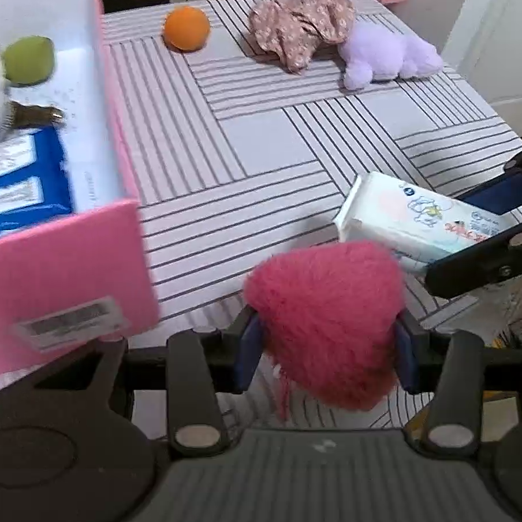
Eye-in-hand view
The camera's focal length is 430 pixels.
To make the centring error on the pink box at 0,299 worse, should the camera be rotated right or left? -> right
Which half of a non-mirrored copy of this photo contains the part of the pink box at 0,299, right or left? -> left
